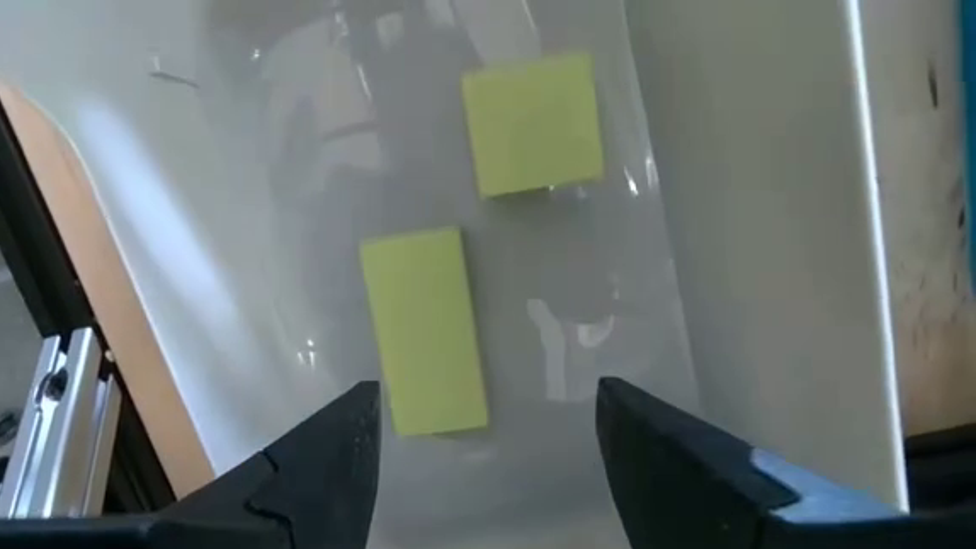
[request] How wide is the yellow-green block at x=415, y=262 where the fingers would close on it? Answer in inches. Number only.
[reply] 1.2
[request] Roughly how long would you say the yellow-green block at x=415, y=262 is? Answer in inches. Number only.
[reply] 2.5
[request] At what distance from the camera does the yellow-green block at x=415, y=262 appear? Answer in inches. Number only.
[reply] 6.5
